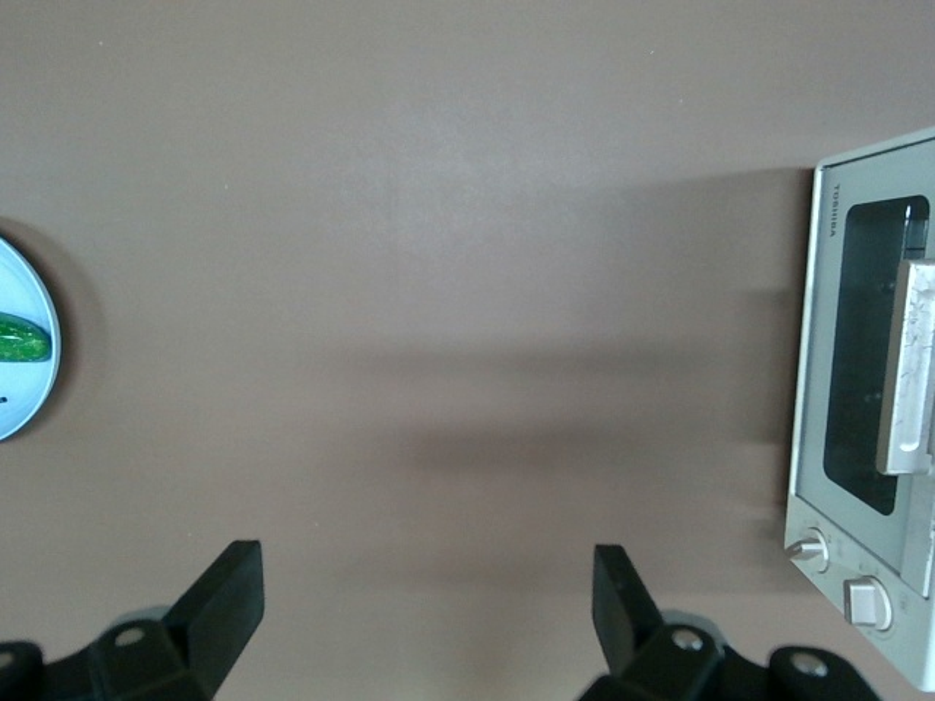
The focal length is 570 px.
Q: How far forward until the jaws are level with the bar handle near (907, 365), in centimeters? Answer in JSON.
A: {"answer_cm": 19.0}
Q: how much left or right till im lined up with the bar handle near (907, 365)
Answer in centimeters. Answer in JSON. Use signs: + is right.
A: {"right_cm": 27.3}
